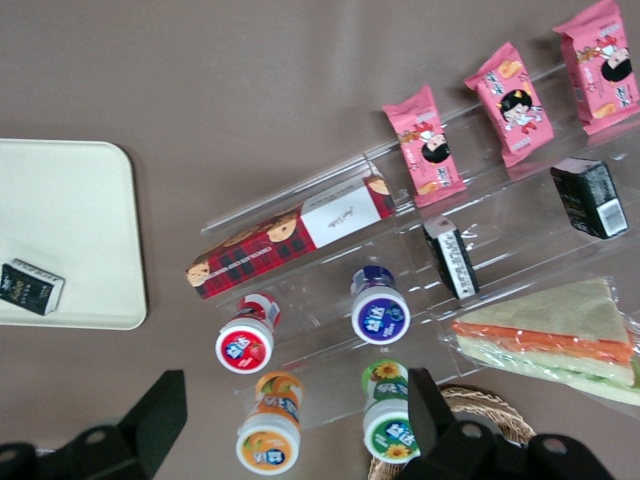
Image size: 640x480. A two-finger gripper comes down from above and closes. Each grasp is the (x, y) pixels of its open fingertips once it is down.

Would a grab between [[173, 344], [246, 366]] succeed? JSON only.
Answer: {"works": false, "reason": "finger_hits_object"}

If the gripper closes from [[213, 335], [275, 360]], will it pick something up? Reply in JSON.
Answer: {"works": true}

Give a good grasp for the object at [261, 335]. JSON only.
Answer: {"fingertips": [[215, 321], [283, 349]]}

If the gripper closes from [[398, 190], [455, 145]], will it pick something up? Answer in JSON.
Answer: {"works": false, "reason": "blocked"}

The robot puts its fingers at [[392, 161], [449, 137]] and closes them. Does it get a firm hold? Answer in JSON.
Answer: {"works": true}

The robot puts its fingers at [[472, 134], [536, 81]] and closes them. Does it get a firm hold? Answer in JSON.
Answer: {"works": true}

